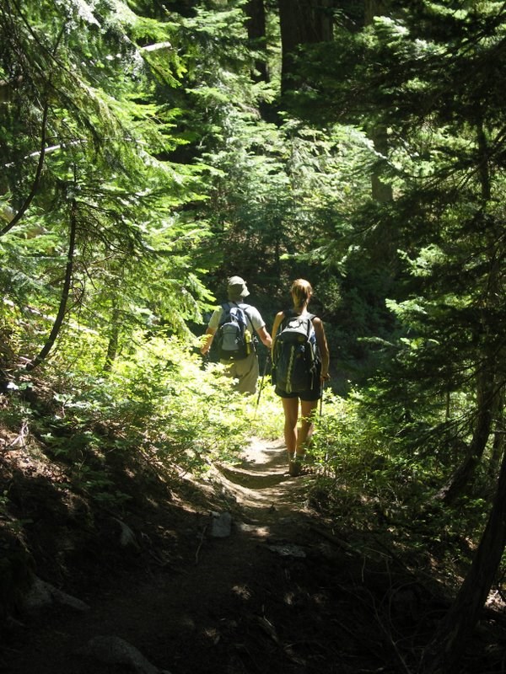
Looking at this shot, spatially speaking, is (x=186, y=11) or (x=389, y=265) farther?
(x=186, y=11)

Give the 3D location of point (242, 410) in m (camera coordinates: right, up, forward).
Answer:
(-0.14, -1.00, 8.98)

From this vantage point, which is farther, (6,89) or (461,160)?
(6,89)

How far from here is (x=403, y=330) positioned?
17.2 m

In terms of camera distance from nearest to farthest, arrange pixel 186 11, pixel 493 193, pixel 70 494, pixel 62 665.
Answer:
pixel 62 665, pixel 70 494, pixel 493 193, pixel 186 11

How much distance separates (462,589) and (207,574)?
1.95 m

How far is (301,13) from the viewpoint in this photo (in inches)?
814

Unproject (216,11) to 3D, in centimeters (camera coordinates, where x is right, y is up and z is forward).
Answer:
(-88, 779, 1588)

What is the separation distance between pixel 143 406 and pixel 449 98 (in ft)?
12.8

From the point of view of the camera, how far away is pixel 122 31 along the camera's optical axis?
588 centimetres

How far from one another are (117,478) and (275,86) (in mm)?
18849

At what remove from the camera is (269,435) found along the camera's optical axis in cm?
1113

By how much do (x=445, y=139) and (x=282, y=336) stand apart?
2.79 meters

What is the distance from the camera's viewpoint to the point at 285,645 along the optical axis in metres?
4.59

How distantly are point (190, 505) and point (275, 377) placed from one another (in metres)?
2.14

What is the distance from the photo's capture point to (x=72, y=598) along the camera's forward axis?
4.23m

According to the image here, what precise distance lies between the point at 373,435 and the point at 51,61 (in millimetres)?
5105

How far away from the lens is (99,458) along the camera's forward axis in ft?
19.7

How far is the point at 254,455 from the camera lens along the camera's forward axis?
32.2 feet

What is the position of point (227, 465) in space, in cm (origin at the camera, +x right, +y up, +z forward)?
(-33, -163, 840)

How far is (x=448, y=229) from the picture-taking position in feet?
17.8

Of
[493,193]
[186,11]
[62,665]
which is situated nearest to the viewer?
[62,665]

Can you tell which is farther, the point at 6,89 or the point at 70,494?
the point at 6,89
